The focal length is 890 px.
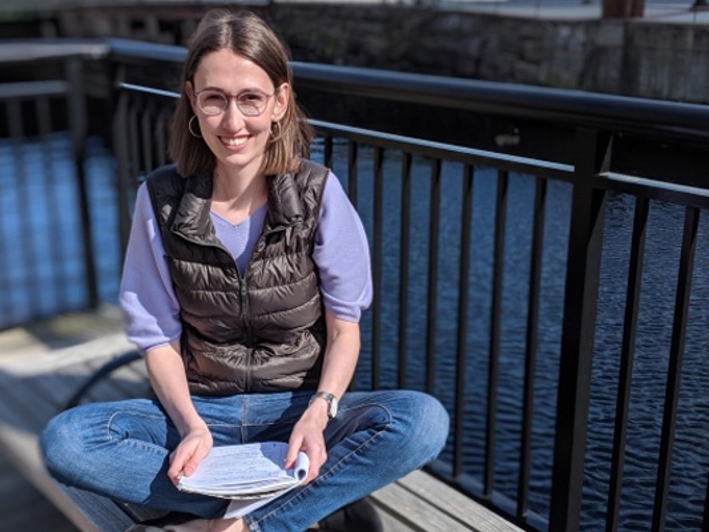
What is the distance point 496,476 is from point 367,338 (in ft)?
2.36

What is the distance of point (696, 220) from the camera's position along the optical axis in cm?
171

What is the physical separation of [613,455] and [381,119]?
104cm

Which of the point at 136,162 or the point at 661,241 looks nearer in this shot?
the point at 661,241

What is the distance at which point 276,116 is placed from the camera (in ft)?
6.16

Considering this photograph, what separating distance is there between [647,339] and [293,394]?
812 millimetres

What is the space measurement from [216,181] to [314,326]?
39cm

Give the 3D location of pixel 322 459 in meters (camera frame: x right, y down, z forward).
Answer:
(-0.06, 0.38, 1.74)

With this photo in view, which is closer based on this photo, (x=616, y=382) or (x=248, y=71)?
(x=248, y=71)

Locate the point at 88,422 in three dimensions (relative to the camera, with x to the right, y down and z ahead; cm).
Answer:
(-55, 32, 183)

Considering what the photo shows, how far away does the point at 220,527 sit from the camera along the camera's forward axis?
177cm

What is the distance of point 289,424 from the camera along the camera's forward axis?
191cm

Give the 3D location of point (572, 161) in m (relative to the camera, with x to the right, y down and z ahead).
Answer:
(0.46, -0.22, 1.89)

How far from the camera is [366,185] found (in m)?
2.76

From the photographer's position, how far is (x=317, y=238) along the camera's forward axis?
6.29ft

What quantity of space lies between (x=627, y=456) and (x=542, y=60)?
839 centimetres

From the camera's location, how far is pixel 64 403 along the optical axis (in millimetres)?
2742

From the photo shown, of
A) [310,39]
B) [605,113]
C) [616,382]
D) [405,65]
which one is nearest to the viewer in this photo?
[605,113]

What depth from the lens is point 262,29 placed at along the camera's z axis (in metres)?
1.80

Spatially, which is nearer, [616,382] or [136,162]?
[616,382]

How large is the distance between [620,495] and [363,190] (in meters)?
1.20

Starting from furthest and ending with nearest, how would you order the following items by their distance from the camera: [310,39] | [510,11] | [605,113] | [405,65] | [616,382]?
[510,11] > [405,65] > [310,39] > [616,382] > [605,113]

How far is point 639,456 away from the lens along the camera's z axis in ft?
6.94
